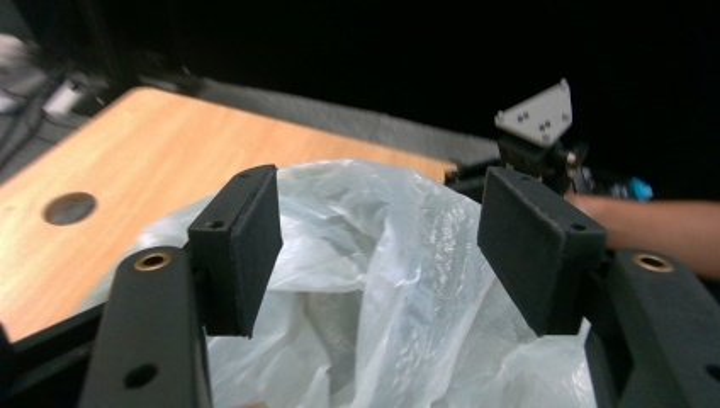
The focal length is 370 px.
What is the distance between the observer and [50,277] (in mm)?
343

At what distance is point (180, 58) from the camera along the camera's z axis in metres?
1.439

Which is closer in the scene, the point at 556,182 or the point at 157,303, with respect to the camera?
the point at 157,303

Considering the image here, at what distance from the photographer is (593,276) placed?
2.94 inches

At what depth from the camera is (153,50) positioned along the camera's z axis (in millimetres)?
1446

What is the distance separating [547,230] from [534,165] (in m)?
0.250

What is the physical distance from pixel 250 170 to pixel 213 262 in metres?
0.037

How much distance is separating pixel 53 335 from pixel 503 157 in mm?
328

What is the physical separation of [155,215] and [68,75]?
1713 mm

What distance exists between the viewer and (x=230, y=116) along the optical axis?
1.829 ft

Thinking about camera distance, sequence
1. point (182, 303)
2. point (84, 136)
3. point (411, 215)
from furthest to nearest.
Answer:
1. point (84, 136)
2. point (411, 215)
3. point (182, 303)

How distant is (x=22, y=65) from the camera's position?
5.280 feet

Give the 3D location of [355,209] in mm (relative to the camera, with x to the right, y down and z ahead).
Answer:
(-2, 3, 180)

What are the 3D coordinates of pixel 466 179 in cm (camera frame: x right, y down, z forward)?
(10.5, -2.4, 36.4)

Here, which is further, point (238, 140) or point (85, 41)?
point (85, 41)

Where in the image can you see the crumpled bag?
[374,288]

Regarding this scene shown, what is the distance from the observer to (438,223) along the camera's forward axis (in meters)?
0.181

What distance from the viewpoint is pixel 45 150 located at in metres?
1.305
